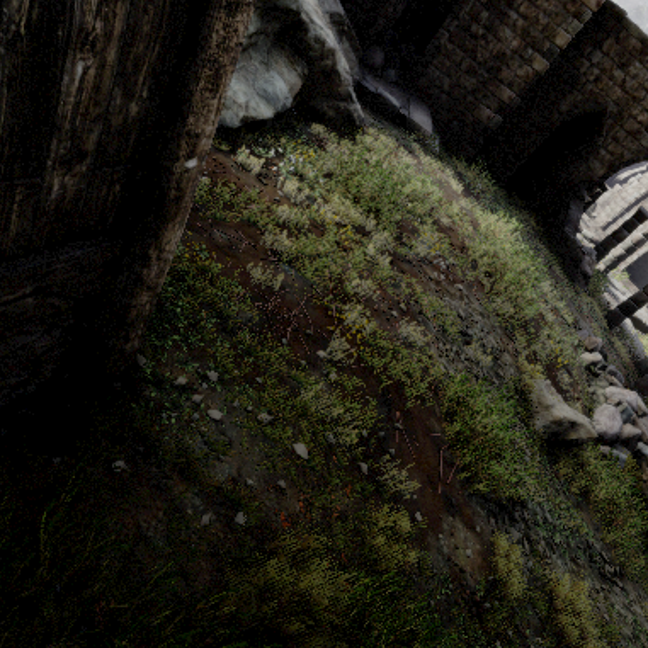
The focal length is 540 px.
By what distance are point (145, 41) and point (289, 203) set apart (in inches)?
235

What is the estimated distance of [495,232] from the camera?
13819 mm

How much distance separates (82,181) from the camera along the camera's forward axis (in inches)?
91.9

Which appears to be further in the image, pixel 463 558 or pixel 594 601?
pixel 594 601

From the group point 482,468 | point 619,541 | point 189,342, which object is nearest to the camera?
point 189,342

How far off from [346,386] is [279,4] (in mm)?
7741

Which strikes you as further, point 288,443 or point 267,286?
point 267,286

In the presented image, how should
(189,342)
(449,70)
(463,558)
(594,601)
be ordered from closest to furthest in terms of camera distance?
(189,342) < (463,558) < (594,601) < (449,70)

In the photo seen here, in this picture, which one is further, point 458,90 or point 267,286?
point 458,90

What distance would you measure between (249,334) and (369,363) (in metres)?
1.63

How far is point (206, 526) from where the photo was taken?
3.66m

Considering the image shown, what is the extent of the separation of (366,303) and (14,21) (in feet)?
18.6

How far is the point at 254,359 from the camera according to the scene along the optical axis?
4987 mm

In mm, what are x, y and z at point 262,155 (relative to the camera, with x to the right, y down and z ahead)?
(-938, -2604, 8476)

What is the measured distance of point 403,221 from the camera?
34.1ft

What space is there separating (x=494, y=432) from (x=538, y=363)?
470 cm

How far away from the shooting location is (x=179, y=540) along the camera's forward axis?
3.46m

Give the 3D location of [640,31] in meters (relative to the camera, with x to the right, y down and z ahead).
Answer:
(9.74, -8.99, 16.40)

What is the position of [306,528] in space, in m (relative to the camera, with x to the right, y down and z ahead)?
(-0.13, 1.63, 4.35)

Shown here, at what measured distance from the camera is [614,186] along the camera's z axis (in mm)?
33212

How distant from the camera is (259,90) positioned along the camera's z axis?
9.38 metres

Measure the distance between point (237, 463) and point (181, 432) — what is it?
488mm

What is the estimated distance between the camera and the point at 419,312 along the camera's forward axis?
7.99 metres
